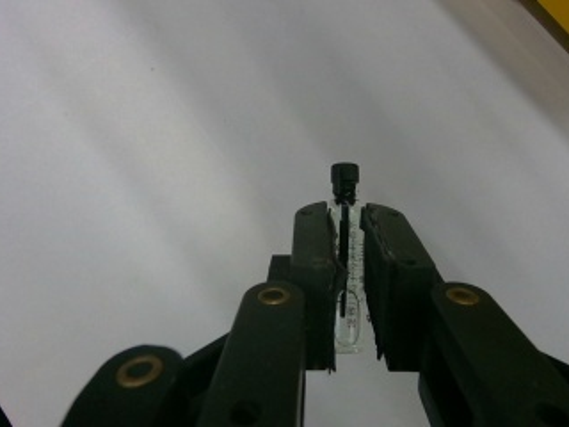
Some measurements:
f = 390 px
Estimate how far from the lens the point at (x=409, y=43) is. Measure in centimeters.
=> Roughly 16.7 cm from the viewpoint.
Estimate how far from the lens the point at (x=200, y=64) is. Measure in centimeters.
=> 17.1 cm, roughly.
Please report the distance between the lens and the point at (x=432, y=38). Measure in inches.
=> It's about 6.5 in away.
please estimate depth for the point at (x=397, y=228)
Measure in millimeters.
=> Around 90 mm.
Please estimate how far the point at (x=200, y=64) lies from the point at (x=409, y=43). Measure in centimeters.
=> About 9.3 cm apart.
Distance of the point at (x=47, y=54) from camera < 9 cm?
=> no
